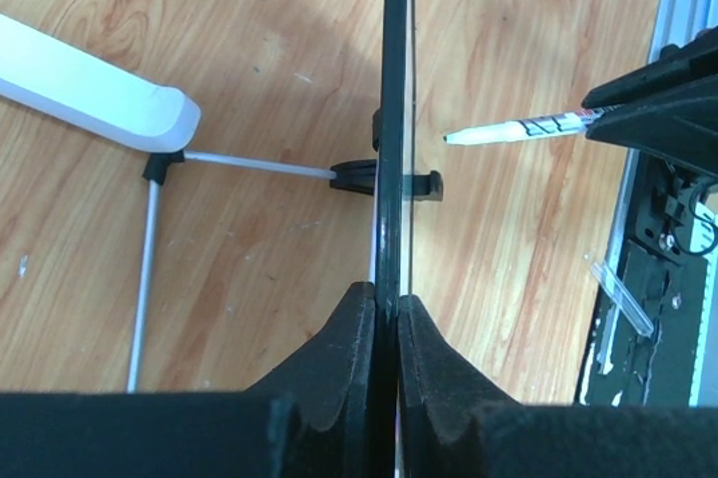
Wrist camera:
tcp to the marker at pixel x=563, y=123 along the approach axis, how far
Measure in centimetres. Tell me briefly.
The axial distance from the jaws to the marker at pixel x=563, y=123 is 13.4 centimetres.
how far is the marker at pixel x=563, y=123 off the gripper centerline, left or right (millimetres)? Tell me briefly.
Measured left/right from the fingertips, the marker at pixel x=563, y=123 sits 82 millimetres right.
